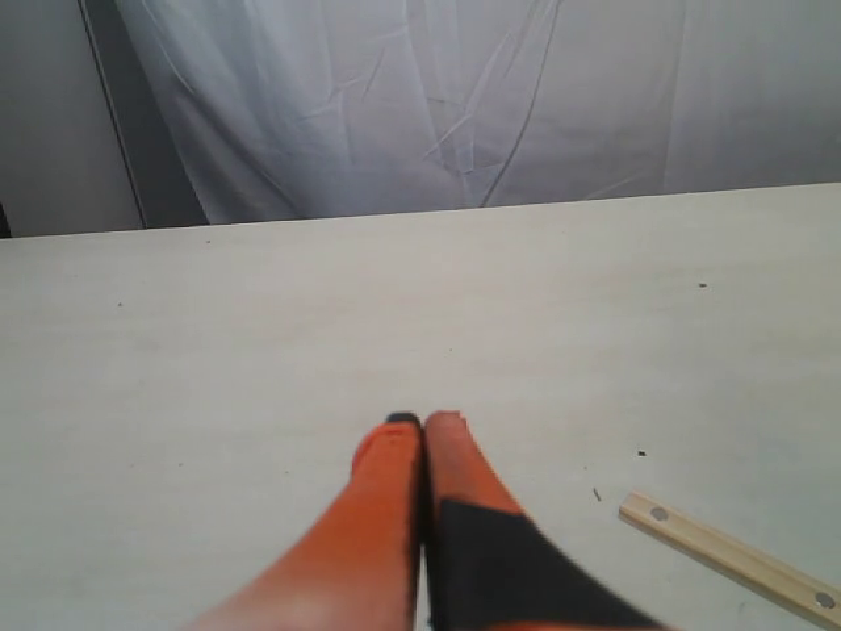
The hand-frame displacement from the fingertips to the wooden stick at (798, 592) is 7 inches right, 6 inches down and 5 inches forward.
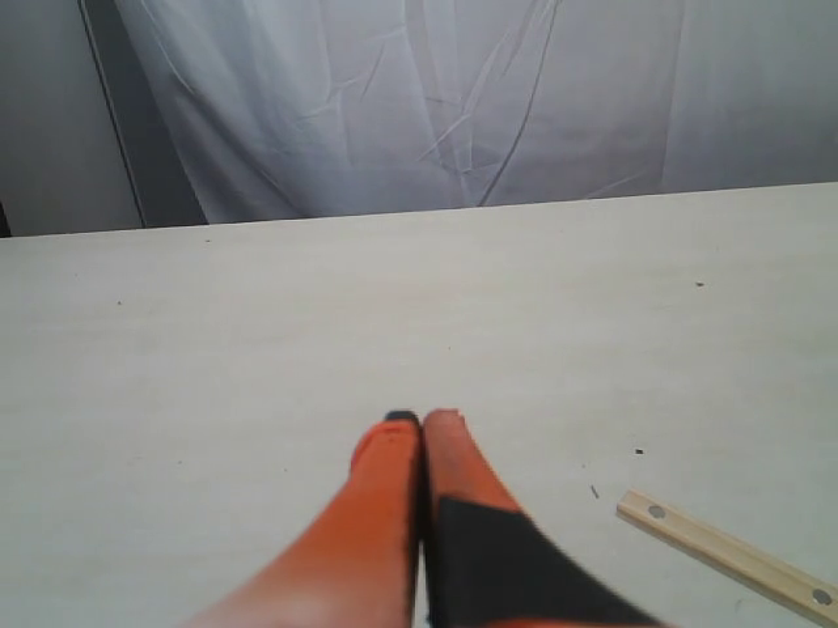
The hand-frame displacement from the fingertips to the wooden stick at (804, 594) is 7 inches right, 6 inches down and 5 inches forward.
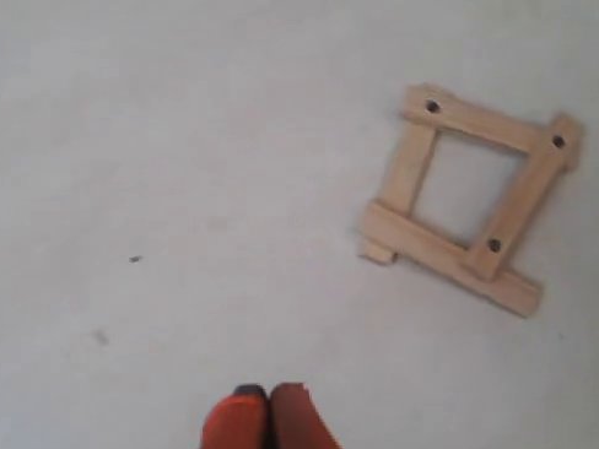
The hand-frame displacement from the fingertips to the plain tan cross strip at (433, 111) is 4 inches right, 1 inch up and 10 inches forward.
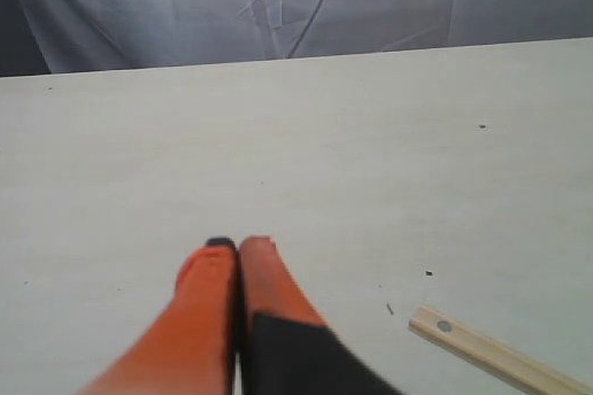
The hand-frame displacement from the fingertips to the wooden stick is 6 inches right, 6 inches down and 5 inches forward.
